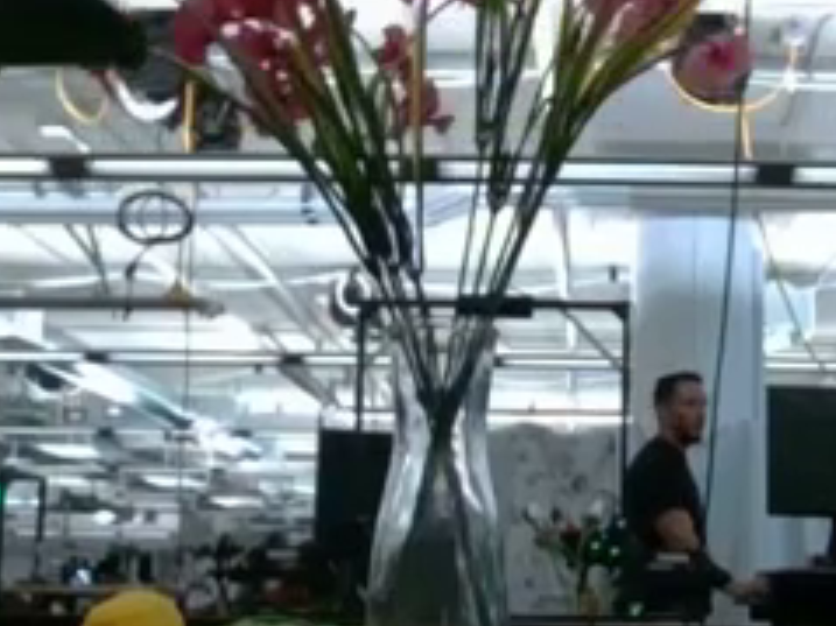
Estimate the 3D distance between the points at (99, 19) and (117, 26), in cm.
0.5
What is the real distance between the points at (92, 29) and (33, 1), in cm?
1.6
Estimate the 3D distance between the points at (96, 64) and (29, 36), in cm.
1.8
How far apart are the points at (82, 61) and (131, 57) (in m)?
0.014
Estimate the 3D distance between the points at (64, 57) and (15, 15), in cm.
1.6
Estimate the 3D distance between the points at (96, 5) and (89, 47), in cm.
1.2
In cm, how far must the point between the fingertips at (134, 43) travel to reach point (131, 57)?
0.4
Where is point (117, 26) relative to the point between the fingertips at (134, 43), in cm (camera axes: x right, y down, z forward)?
-0.3, -0.3, -0.5
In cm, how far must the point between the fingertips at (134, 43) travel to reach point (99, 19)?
1.1
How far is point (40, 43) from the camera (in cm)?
30.8
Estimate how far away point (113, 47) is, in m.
0.312
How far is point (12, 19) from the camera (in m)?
0.302
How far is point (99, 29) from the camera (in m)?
0.310
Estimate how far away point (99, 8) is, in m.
0.310
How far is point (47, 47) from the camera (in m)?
0.310
